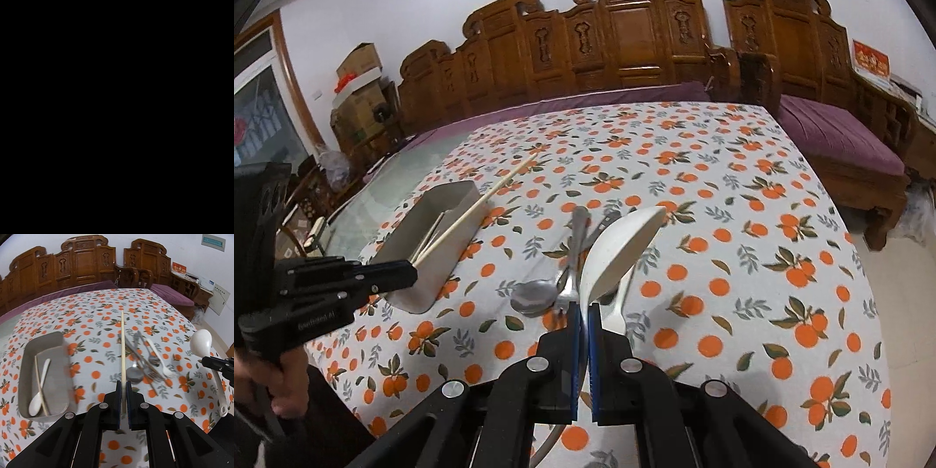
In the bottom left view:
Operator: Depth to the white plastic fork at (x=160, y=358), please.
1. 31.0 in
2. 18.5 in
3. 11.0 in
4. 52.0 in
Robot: 3
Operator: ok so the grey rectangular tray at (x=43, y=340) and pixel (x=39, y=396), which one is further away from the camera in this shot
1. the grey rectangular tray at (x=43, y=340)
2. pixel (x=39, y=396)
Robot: 1
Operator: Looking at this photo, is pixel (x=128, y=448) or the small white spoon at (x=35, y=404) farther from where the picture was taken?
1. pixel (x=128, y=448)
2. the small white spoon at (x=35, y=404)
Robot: 2
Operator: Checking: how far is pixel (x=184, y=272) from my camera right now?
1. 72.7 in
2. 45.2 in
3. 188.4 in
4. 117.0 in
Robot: 2
